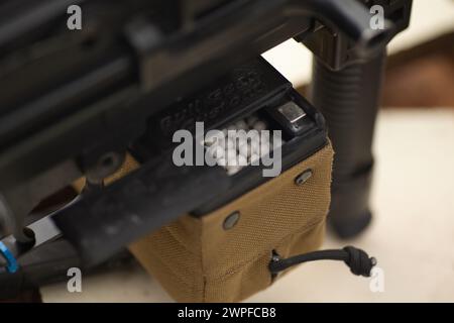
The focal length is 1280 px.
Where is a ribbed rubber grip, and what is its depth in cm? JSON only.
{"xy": [349, 135], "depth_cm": 86.1}
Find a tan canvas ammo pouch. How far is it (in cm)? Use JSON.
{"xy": [241, 239], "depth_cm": 74.0}
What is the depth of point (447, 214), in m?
0.944
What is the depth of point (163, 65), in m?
0.650
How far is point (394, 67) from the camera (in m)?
1.104
